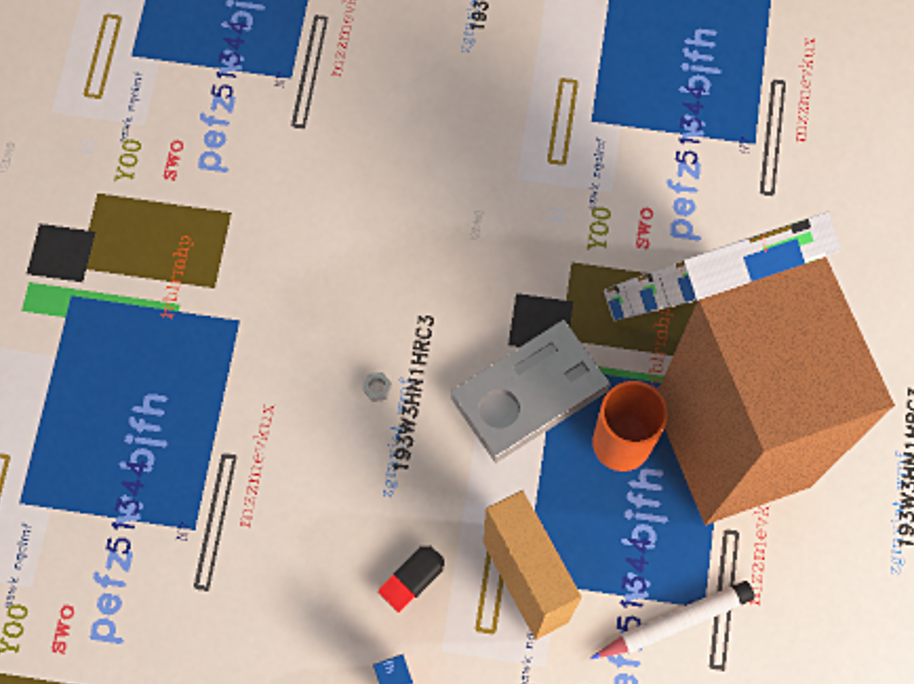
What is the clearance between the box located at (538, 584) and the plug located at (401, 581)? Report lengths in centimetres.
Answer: 3.2
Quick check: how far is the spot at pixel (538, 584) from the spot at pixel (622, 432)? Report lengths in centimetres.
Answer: 19.0
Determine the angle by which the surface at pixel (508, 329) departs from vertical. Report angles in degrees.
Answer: 90
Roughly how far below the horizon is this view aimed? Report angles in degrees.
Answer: 70
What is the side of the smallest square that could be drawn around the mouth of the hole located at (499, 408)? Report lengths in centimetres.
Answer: 3.1
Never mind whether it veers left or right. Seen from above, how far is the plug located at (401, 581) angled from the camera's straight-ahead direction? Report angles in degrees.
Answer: 45
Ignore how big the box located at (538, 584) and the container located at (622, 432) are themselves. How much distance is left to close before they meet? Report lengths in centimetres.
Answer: 8.0
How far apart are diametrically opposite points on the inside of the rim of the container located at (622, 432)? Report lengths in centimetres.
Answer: 4.2
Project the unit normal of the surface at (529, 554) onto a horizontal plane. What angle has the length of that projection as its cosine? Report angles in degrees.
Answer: 89
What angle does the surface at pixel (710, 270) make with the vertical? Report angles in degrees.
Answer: 72
